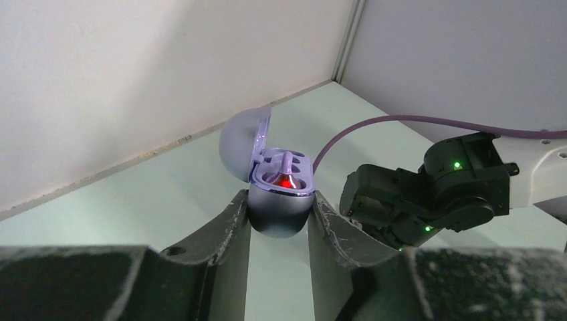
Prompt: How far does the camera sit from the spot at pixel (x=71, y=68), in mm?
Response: About 426 mm.

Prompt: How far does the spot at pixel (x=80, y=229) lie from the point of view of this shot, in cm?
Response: The camera is 46.8 cm from the spot at pixel (x=80, y=229).

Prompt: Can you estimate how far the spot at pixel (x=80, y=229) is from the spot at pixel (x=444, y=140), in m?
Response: I'd say 0.549 m.

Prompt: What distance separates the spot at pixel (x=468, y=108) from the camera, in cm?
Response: I'd say 74.3 cm.

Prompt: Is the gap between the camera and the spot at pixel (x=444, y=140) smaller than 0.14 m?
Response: no

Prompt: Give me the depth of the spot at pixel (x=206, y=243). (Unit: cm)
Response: About 8.1 cm from the camera.

